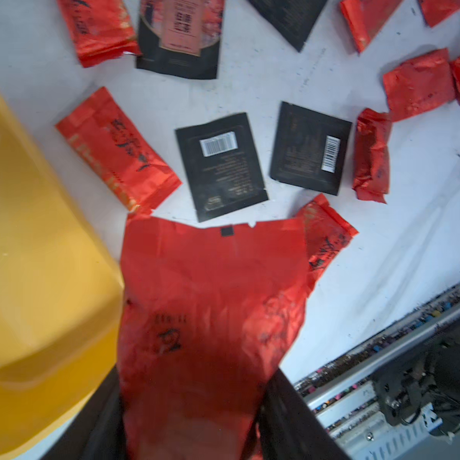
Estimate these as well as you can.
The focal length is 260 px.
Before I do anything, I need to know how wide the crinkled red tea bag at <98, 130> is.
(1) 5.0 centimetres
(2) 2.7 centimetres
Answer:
1
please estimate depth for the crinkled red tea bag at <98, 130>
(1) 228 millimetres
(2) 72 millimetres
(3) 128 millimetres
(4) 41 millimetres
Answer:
1
